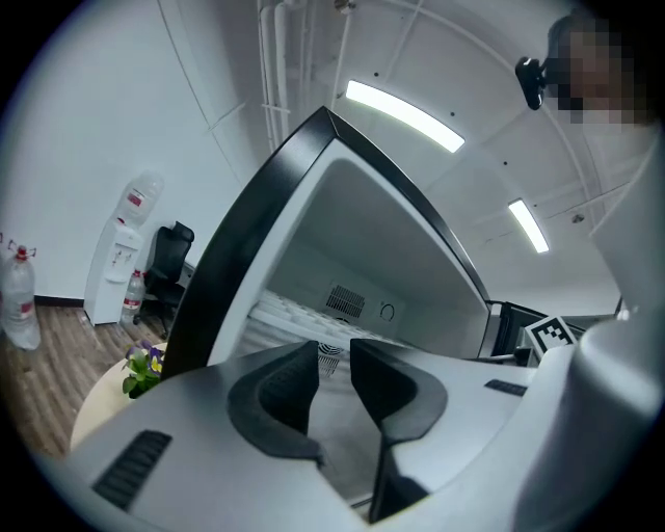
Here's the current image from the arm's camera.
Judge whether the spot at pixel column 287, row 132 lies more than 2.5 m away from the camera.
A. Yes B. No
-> B. No
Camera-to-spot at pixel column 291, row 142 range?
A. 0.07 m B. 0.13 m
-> A. 0.07 m
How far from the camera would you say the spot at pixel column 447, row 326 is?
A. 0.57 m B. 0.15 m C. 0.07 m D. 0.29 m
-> D. 0.29 m
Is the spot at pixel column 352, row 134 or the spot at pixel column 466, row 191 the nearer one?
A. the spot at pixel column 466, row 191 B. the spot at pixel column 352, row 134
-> B. the spot at pixel column 352, row 134
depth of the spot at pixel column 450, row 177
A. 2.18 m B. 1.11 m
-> A. 2.18 m
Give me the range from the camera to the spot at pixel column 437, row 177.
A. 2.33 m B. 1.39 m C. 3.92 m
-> A. 2.33 m
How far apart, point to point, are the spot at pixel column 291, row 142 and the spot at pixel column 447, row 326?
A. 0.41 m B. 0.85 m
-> A. 0.41 m
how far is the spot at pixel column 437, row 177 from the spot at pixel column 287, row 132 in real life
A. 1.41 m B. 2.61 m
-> B. 2.61 m
